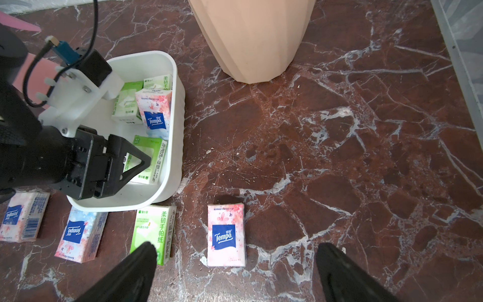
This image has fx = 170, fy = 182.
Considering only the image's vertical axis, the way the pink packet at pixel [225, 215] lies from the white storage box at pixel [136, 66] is down.
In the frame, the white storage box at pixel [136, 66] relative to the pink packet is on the left.
